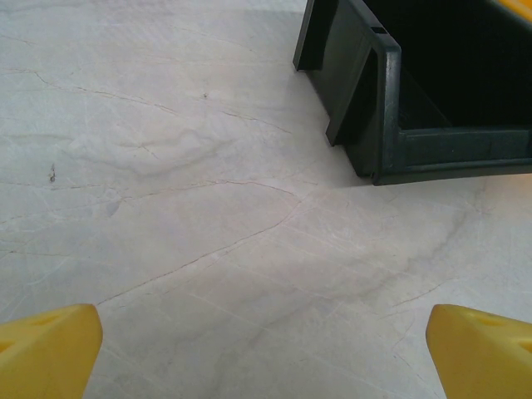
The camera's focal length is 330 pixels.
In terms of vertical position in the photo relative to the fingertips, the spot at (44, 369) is further down.
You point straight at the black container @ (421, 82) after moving 14.0 cm right and 4.1 cm up.
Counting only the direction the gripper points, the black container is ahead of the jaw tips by 23.0 cm.
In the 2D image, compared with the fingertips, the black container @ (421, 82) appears higher.
